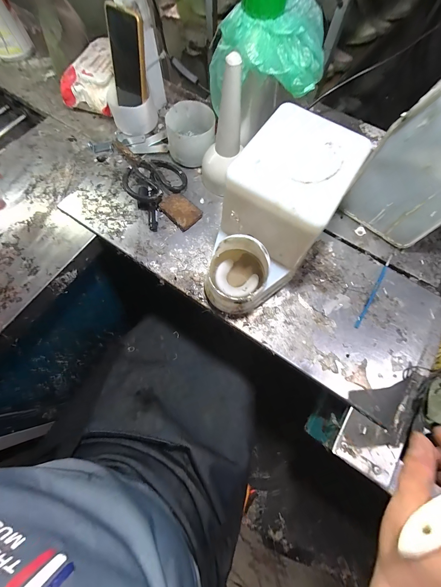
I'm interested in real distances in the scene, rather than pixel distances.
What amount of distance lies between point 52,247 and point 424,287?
65.2 cm

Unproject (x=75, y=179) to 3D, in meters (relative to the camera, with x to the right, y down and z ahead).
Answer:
(-0.283, -0.222, 0.458)

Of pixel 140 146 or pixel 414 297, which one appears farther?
pixel 140 146

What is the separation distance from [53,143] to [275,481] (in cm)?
124.0

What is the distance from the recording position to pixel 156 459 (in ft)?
1.304

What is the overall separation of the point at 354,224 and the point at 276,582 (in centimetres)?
99.8

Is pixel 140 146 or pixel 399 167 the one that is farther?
pixel 140 146

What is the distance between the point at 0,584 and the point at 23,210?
50.1cm

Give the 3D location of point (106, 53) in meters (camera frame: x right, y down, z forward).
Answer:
(-0.250, -0.525, 0.512)

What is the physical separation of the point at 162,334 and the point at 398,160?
54.2 cm

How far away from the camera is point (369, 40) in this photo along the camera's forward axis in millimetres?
750

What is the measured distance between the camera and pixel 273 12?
292mm

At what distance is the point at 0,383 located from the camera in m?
0.498

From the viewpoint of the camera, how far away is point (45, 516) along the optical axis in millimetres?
234

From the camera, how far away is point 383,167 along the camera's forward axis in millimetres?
352

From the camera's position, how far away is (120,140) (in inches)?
19.44

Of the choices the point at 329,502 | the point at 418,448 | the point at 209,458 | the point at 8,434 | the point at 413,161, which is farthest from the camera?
the point at 329,502

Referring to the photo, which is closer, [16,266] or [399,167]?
[399,167]

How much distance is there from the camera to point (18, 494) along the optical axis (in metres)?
0.240

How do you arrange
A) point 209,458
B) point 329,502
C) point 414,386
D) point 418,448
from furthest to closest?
point 329,502 → point 209,458 → point 414,386 → point 418,448

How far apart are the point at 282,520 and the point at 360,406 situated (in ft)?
2.750

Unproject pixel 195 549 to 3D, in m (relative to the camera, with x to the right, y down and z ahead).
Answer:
(-0.035, 0.357, 0.327)

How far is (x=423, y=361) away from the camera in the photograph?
366mm
